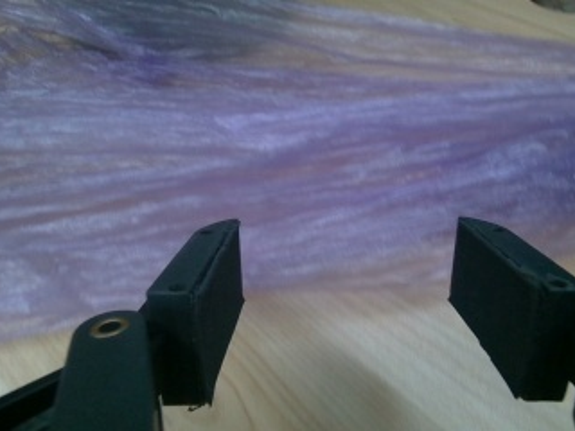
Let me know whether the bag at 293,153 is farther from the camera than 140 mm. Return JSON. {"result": true}
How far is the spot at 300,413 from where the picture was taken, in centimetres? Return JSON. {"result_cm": 11.5}
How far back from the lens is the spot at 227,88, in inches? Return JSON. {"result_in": 8.7}
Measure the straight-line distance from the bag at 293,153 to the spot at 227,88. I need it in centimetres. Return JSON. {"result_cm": 6.4}
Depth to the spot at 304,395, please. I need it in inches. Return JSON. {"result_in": 4.7}
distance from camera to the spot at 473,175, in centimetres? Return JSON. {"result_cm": 18.0}
